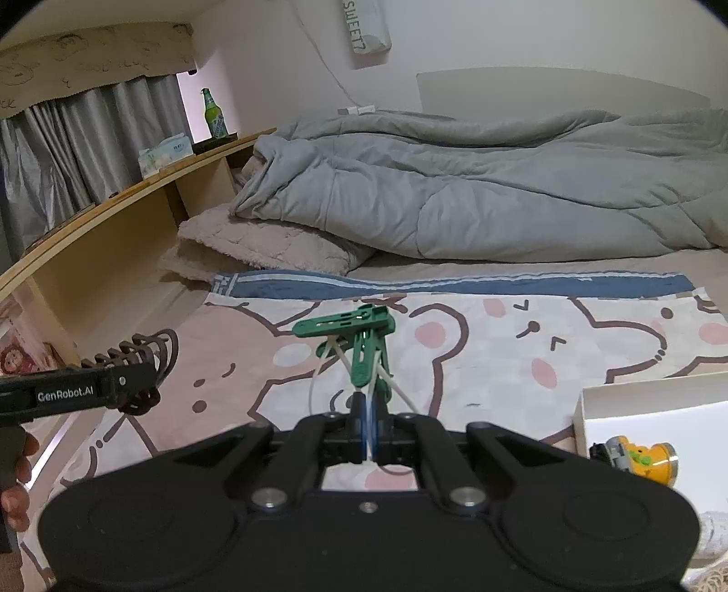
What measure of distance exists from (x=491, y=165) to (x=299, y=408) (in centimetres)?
63.9

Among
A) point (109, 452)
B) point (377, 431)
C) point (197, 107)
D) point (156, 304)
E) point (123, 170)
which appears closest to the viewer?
point (377, 431)

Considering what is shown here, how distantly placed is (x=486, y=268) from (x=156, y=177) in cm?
79.4

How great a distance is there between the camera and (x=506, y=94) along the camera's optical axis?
33.69 inches

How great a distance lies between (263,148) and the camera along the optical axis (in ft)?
2.14

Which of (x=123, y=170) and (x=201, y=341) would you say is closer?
(x=201, y=341)

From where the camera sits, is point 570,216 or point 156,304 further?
point 156,304

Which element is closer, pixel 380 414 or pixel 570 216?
pixel 380 414

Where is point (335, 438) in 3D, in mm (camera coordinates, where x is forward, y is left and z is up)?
(92, 10, -35)

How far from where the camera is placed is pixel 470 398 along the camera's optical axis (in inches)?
15.02

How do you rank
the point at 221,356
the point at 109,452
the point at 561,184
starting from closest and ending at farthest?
the point at 109,452, the point at 221,356, the point at 561,184

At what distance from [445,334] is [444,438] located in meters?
0.39

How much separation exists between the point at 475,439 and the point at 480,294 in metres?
0.44

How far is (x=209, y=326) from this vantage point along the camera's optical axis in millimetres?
585

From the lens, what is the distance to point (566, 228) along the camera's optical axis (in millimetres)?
566

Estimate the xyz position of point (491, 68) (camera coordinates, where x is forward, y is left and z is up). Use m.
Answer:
(0.822, -0.385, 0.790)

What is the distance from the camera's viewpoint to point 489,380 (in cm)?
39.5

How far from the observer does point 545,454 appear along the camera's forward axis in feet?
0.22

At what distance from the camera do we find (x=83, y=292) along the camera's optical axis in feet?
2.23

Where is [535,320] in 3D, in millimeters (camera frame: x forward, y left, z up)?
(440, -232, -7)

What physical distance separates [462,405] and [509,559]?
355mm

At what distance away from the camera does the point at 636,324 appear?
38.9 cm

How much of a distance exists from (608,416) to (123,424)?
65.2 centimetres
